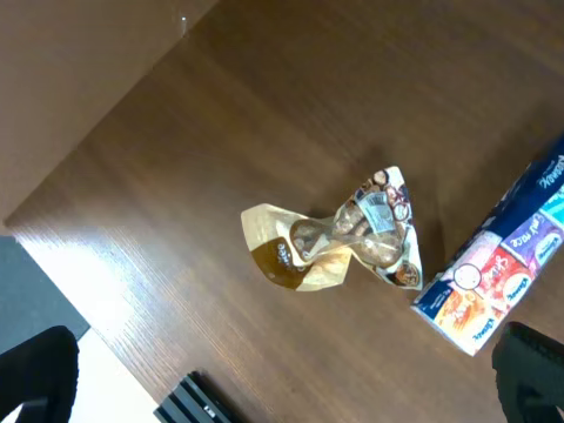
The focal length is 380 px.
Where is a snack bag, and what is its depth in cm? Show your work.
Pixel: (304, 247)
Edge pixels: (261, 269), (412, 225)
Span in the image = √((412 - 261)² + (269 - 225)²) = 157 px
True span ≈ 18.0 cm
Distance from the camera = focal length × true span / span in the image = 380 × 18.0 / 157 = 43.6 cm
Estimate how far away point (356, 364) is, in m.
0.453
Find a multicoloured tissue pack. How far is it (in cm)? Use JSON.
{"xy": [465, 301], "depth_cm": 39.7}
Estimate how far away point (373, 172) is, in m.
0.499
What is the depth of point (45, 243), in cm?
53.9
